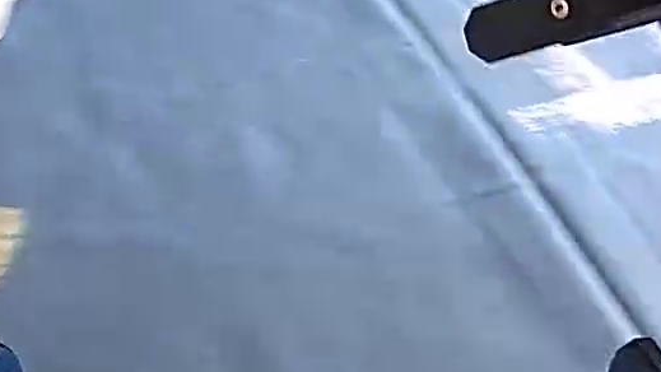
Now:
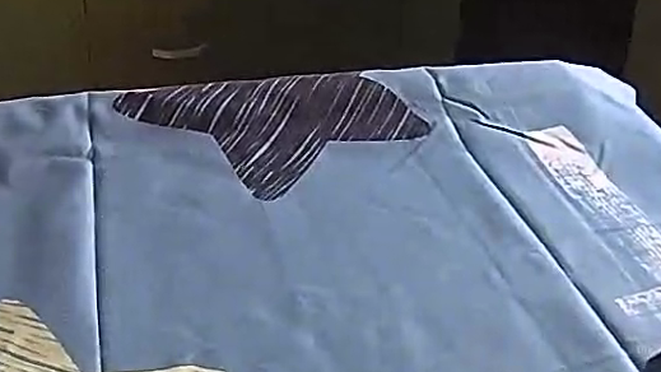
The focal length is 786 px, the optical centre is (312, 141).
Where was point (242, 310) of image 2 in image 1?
[41, 121]
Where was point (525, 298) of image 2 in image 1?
[400, 104]
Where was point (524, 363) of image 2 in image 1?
[404, 191]
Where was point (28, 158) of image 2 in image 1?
out of view
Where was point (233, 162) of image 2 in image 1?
out of view
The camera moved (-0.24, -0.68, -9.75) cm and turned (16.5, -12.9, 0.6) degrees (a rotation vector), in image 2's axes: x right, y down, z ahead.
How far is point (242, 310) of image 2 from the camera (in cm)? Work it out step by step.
Same point in image 1: (41, 121)
Lens distortion: too large to triangulate
Depth by eye ≈ 41.0 cm
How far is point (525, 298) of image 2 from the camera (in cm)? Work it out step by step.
Same point in image 1: (400, 104)
Lens distortion: too large to triangulate
Depth by eye ≈ 42.2 cm
